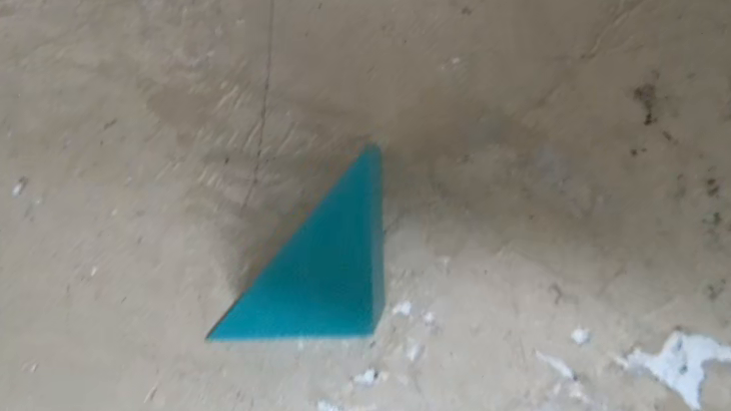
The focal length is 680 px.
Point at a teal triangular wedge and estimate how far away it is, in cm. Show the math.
Position in the image: (316, 293)
Edges: (289, 240), (379, 316)
Size in the image = √((379 − 289)² + (316 − 240)²) = 118 px
Physical size ≈ 2.6 cm
Distance = focal length × physical size ÷ size in the image = 680 × 2.6 ÷ 118 = 15.0 cm
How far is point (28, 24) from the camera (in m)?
0.194
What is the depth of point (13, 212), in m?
0.195
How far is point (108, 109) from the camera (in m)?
0.191
